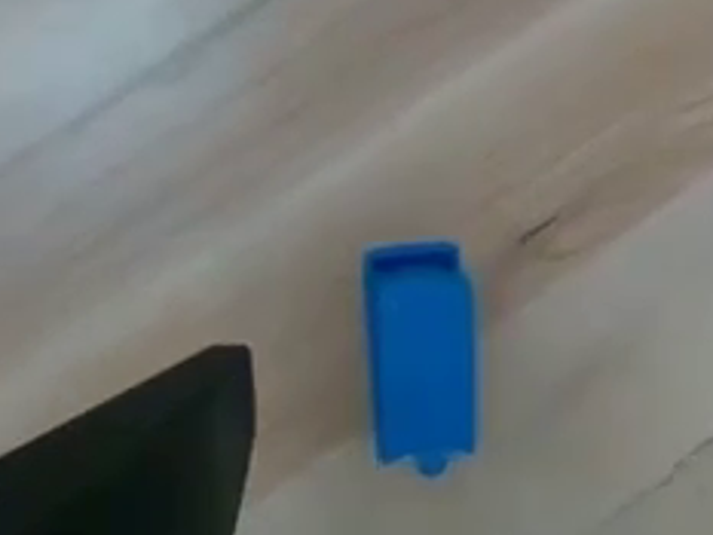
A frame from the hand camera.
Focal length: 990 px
Operator: Estimate how far pixel column 537, row 273 lies from pixel column 586, row 527 in the physical scene. Use cm.
Robot: approximately 5.0 centimetres
Operator: What's the straight distance from pixel column 429, row 505 over to pixel column 417, row 377? Use cm.
Robot: approximately 3.4 centimetres
Operator: Checking: how far is pixel column 451, row 398 from pixel column 671, row 389? Use cm.
Robot: approximately 5.0 centimetres
Operator: Depth to pixel column 429, row 203, please. Use cm.
Robot: approximately 18.9 centimetres
Operator: Estimate how far from the lens pixel column 671, row 389 is. Use cm.
Robot: approximately 19.1 centimetres
Operator: What's the range from the camera to pixel column 451, row 398? Use cm.
Robot: approximately 17.0 centimetres
